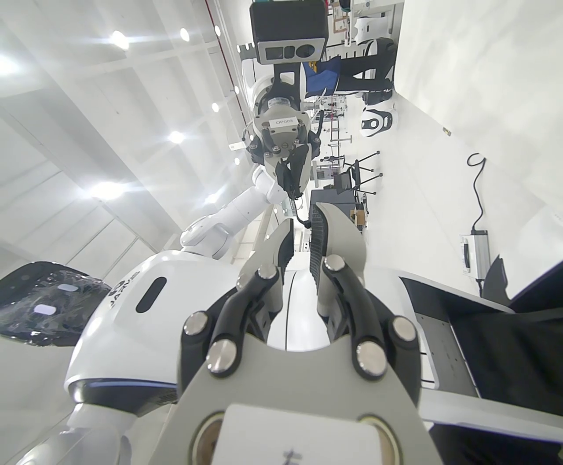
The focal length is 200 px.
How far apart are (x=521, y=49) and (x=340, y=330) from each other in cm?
28.9

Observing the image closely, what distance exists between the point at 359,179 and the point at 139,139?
4.083 m

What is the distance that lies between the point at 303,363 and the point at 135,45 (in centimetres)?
532.9

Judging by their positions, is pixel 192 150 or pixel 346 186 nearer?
pixel 346 186

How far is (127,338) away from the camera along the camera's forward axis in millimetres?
319

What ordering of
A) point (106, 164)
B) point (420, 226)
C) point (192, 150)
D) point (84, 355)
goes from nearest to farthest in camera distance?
point (84, 355) → point (420, 226) → point (106, 164) → point (192, 150)

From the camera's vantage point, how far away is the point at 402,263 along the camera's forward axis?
2.419m

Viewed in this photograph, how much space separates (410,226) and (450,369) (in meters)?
1.942

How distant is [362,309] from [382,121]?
3042mm

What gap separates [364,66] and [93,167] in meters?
4.164

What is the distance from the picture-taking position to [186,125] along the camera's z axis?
4313 millimetres

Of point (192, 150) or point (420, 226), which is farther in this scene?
point (192, 150)

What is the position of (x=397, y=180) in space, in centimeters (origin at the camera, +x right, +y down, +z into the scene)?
(128.8, -48.1, 253.3)

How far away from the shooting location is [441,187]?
5.081ft

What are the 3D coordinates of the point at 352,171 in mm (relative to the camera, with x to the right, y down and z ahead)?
(1049, -908, 3842)

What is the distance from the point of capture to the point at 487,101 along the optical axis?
8.62 inches

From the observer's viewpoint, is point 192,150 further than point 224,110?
No

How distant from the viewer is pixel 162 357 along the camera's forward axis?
0.315 meters

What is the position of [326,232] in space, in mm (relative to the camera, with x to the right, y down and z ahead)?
(14, 8, 100)

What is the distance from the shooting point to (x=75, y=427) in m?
0.298

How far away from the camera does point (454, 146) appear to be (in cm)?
138.5

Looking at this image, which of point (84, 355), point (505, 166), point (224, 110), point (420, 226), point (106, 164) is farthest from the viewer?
point (224, 110)

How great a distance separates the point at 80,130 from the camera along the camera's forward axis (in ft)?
9.482
